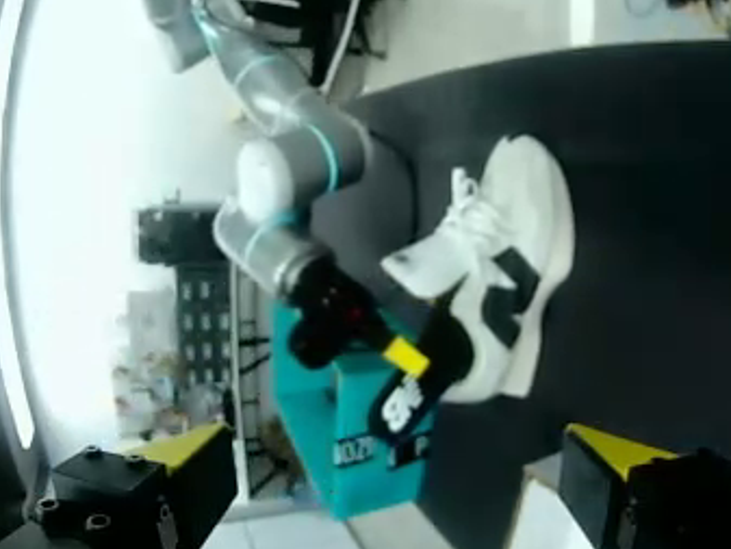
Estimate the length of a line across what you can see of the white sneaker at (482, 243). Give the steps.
True size ≈ 21.7 cm
Edge pixels: (453, 178), (537, 364)
Size in the image = sqrt((537 - 453)^2 + (364 - 178)^2) = 204 px
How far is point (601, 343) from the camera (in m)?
0.405
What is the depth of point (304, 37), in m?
2.468
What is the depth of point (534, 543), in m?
0.382
